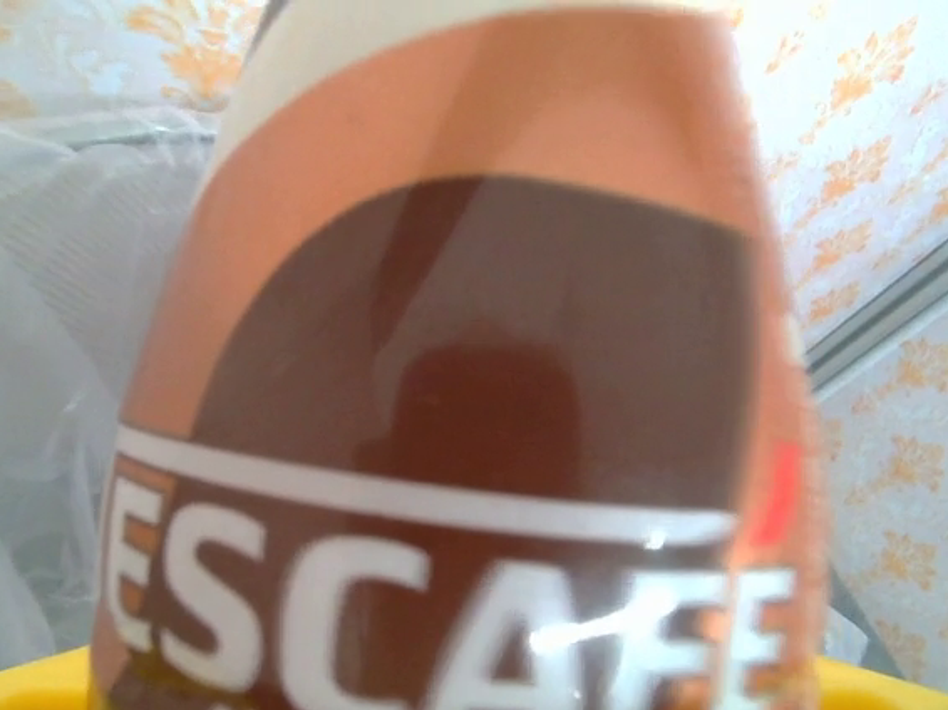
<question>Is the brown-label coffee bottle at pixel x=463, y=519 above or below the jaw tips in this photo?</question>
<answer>above</answer>
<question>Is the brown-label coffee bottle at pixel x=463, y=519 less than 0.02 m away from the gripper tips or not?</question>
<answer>no</answer>
